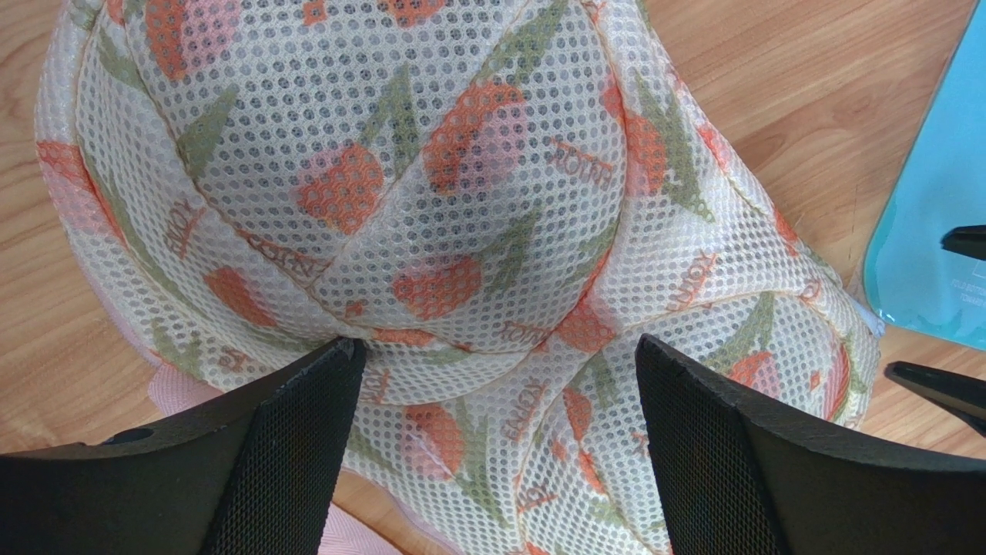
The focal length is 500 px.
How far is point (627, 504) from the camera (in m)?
0.158
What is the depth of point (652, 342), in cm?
13.7
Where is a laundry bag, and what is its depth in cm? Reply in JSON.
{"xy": [463, 208], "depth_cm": 11.9}
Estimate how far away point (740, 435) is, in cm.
8.4
